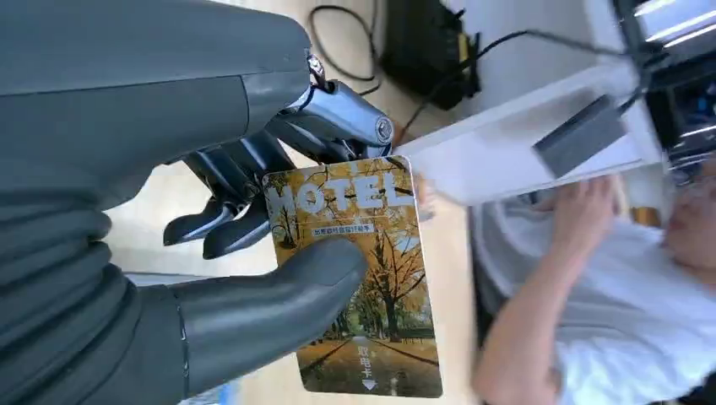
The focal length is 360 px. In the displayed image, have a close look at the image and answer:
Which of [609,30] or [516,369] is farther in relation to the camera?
[516,369]

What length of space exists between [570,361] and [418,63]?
1.423 feet

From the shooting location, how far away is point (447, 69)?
0.494 meters

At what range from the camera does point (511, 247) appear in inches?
25.61

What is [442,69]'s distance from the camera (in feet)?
1.592

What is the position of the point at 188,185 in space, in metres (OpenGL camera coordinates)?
(-0.118, 0.013, -0.244)

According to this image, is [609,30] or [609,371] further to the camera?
[609,371]

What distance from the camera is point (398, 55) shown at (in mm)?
456

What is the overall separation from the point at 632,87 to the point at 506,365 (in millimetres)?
337

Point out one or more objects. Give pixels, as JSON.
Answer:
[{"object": "card", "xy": [392, 291]}]

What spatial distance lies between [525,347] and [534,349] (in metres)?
0.010

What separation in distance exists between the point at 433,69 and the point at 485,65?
120mm

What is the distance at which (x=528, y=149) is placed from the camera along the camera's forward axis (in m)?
0.372

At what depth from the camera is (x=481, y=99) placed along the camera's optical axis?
529mm

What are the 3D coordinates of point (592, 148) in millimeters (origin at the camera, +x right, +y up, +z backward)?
(190, 46, -298)

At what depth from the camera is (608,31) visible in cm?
28.7

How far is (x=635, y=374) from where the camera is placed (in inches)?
18.17
